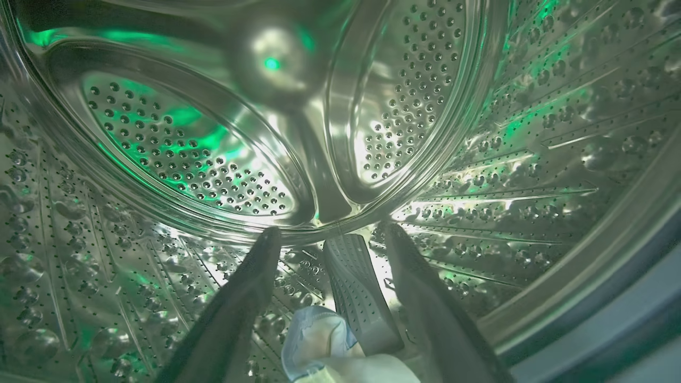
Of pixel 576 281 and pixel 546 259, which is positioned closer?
pixel 576 281

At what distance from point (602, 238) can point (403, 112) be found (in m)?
0.238

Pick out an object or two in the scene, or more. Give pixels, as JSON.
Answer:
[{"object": "steel drum", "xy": [186, 160]}]

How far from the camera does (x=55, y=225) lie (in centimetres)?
22.2

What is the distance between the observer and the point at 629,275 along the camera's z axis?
0.102m

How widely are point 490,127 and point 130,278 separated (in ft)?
1.328

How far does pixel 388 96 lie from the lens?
313mm

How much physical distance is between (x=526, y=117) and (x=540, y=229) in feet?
0.354

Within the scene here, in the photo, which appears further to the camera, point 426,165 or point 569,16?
point 426,165

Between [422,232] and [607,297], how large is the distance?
21.6cm

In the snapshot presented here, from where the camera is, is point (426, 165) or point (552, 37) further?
point (426, 165)

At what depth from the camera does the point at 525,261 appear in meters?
0.217

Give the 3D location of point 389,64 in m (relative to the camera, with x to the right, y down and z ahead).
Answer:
(0.056, -0.135, 0.291)

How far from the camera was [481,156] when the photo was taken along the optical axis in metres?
0.297

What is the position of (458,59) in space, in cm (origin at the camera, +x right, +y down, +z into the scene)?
(13.4, -14.0, 28.9)

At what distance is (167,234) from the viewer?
1.021 ft

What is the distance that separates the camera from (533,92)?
24.0 centimetres

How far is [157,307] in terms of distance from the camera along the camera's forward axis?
0.805 ft
